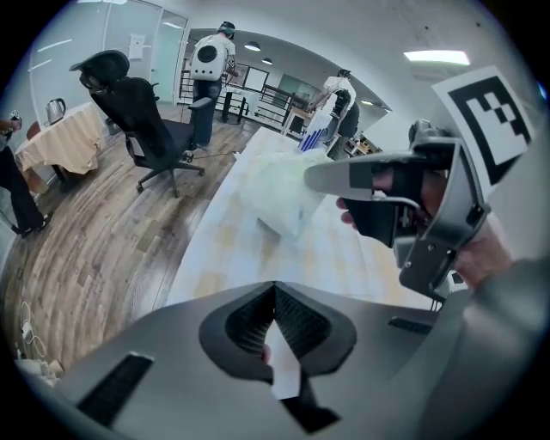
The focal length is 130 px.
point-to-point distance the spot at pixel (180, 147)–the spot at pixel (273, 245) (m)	0.963
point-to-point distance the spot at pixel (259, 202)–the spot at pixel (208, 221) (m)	0.081
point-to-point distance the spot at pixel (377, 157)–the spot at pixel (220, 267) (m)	0.180
